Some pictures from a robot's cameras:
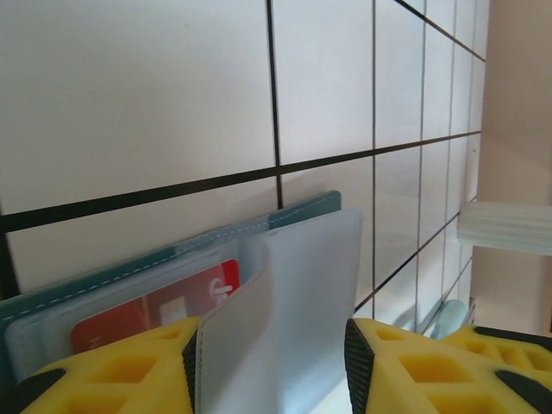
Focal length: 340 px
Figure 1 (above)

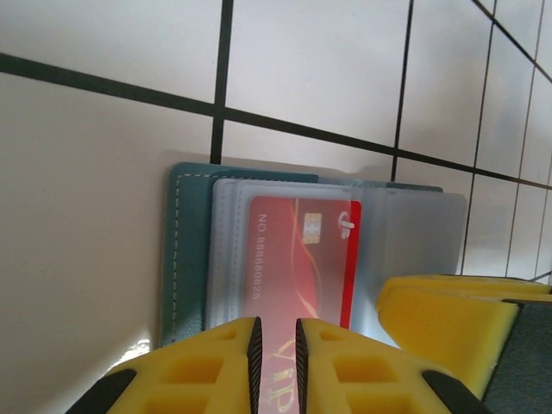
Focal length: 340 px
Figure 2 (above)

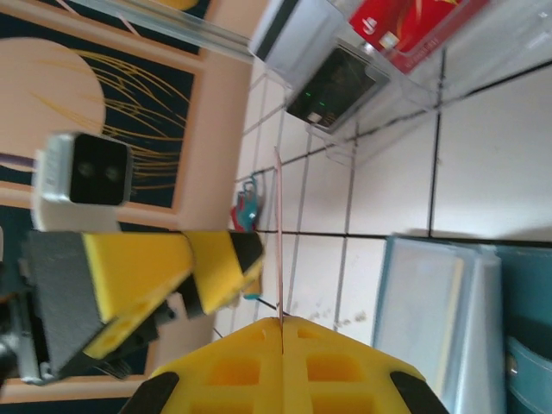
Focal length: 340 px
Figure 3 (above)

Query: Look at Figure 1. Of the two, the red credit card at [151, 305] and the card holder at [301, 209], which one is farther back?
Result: the card holder
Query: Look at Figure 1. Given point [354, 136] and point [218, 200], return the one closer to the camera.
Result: point [218, 200]
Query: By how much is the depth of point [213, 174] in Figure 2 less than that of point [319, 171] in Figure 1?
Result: 0.072 m
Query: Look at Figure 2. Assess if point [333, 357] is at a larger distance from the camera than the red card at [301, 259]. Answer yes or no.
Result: no
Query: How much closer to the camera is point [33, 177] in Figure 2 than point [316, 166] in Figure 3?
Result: 0.331 m
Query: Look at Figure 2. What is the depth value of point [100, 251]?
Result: 0.087 m
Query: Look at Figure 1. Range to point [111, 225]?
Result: 0.094 m
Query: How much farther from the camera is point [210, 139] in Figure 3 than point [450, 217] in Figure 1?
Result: 0.350 m
